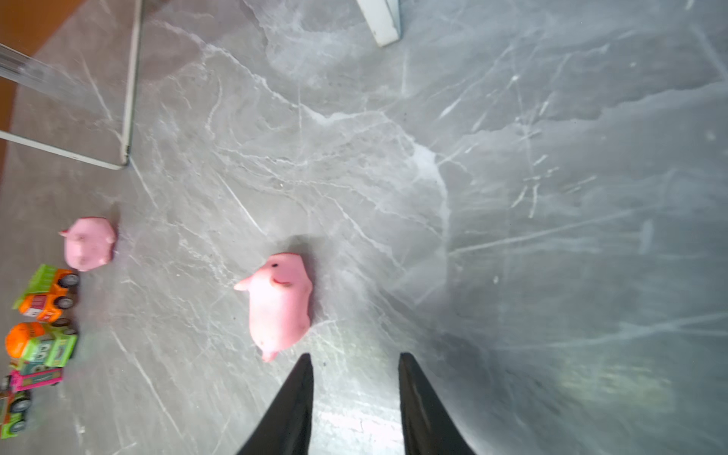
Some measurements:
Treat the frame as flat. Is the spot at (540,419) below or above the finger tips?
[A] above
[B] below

B

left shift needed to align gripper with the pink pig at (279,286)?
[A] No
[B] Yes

B

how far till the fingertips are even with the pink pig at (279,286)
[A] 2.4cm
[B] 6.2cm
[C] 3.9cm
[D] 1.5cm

C

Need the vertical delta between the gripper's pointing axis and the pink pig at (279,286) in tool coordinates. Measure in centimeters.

0.2cm up

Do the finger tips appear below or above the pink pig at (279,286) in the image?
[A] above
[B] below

B

